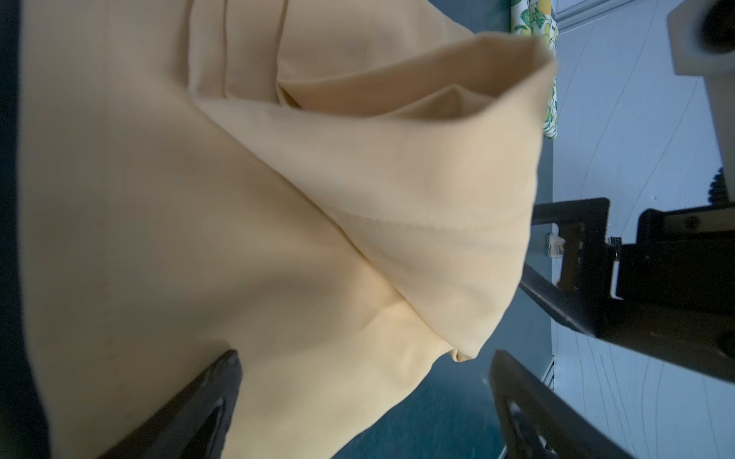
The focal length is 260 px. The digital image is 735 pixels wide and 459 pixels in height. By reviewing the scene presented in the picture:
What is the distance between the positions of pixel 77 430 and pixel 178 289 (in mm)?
39

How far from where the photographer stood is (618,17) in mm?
530

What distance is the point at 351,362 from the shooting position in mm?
133

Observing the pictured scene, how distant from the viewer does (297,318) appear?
11.3 centimetres

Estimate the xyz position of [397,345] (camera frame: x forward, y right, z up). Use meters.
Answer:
(0.155, 0.020, -0.070)

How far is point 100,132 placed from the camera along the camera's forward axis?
72 millimetres

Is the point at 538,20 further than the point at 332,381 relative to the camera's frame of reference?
Yes

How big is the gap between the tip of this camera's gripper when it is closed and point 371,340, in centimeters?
4.9

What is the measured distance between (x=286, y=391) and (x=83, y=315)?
7.3 cm

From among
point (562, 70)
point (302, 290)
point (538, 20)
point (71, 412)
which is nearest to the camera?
point (71, 412)

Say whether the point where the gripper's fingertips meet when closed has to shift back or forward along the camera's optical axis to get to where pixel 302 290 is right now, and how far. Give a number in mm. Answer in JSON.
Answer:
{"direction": "forward", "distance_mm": 21}

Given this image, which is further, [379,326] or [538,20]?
[538,20]

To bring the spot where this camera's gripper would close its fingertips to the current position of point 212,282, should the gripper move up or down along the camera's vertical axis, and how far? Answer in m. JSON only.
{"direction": "up", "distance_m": 0.031}

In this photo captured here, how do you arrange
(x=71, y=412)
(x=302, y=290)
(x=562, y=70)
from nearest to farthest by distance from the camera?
(x=71, y=412) < (x=302, y=290) < (x=562, y=70)

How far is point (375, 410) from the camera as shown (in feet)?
0.49

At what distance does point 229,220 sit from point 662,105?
29.80 inches

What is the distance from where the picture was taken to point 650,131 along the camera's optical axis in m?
0.49

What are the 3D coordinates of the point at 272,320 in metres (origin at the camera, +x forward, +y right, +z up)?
(0.105, -0.038, -0.038)

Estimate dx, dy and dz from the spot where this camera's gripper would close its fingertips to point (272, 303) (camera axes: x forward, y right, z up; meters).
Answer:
(0.012, -0.037, 0.020)

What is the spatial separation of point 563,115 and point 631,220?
0.25m

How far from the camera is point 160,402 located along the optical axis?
0.271ft

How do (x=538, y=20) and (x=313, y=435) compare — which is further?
(x=538, y=20)

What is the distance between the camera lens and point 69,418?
6.9 cm

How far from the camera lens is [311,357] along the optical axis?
117 mm

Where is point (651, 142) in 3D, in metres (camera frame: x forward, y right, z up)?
(0.492, 0.553, 0.143)

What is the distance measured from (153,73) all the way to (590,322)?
209 millimetres

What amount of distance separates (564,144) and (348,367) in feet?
2.25
